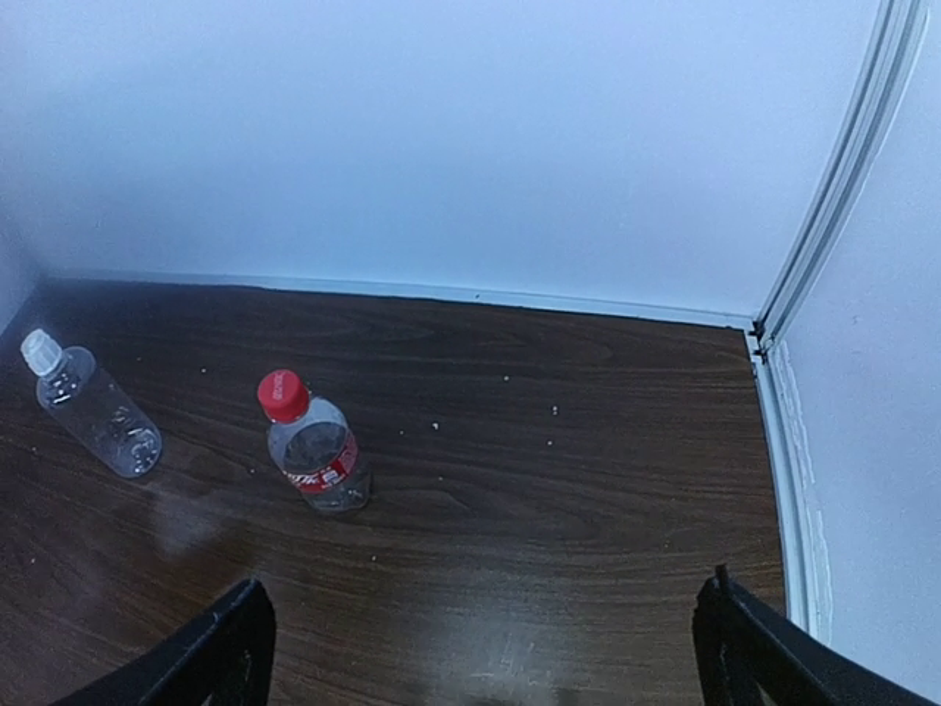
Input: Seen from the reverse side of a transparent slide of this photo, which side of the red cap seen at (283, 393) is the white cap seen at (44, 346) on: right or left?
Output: right
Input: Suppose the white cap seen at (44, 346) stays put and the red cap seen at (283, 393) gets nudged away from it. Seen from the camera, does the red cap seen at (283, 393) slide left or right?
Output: right
